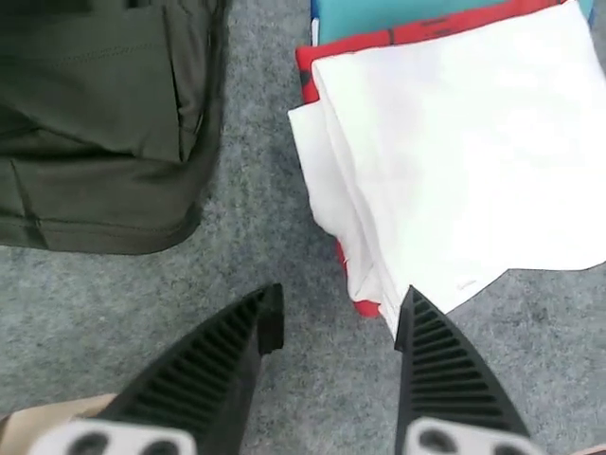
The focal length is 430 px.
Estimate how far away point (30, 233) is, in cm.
21.4
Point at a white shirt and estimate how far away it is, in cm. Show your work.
Location: (454, 142)
Edges: (433, 39), (491, 282)
Span in pixels = √((491 − 433)² + (282 − 39)²) = 250 px
Actual span ≈ 13.3 cm
Depth = focal length × actual span / span in pixels = 430 × 13.3 / 250 = 22.9 cm
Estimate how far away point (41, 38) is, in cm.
21.1
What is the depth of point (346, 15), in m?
0.23
